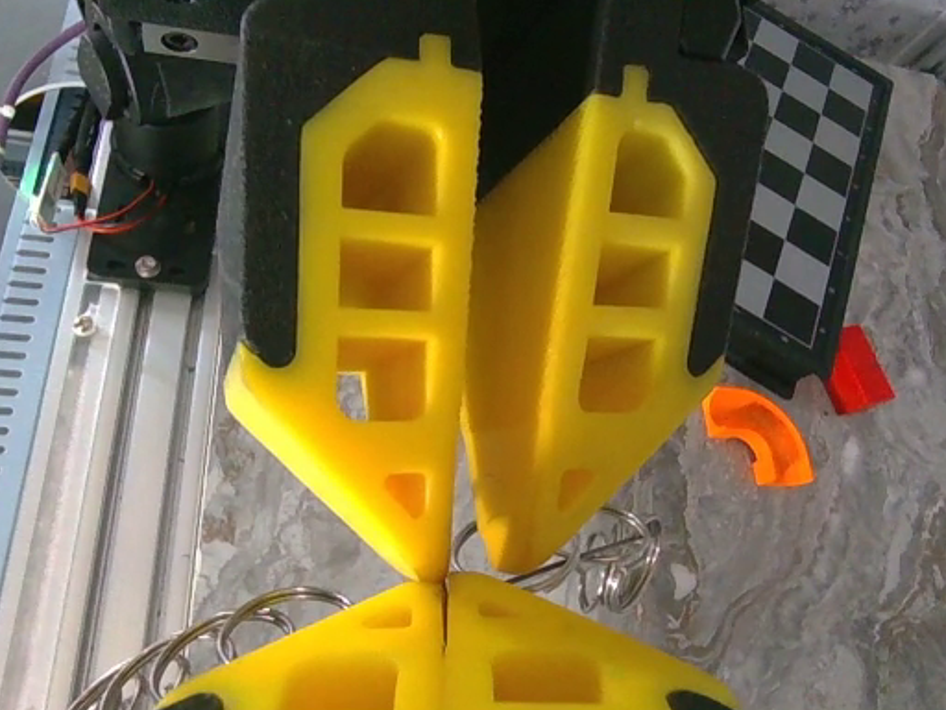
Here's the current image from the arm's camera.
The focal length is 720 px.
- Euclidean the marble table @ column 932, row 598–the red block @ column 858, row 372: 16 cm
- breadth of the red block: 4 cm
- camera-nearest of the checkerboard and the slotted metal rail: the slotted metal rail
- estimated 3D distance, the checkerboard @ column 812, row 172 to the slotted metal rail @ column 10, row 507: 61 cm
